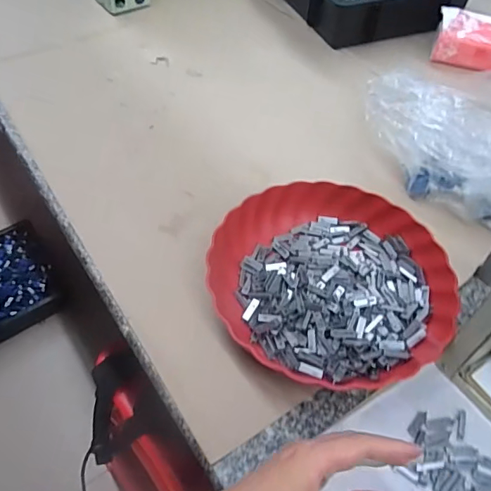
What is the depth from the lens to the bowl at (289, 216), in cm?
49.1
